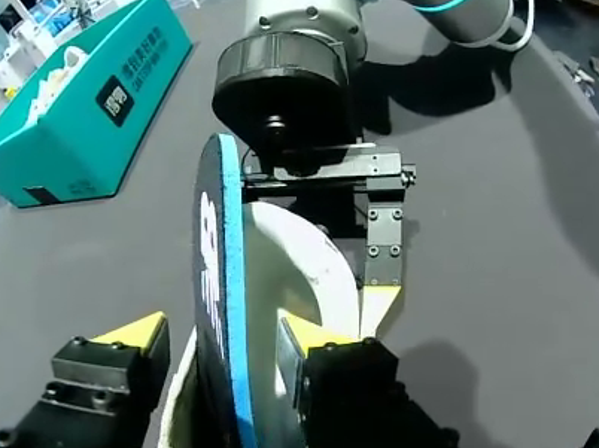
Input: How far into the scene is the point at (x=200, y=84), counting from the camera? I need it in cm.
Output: 42.8 centimeters.
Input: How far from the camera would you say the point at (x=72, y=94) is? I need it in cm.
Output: 26.4 centimeters.
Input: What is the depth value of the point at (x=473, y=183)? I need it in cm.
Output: 24.2 centimeters.
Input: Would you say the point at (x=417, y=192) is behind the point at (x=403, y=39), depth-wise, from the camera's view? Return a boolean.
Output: False
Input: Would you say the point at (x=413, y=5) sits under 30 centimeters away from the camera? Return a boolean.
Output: True
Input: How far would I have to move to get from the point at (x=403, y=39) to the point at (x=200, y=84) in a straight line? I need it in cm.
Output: 30.9 centimeters.
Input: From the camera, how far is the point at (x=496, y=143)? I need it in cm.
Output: 25.3 centimeters.
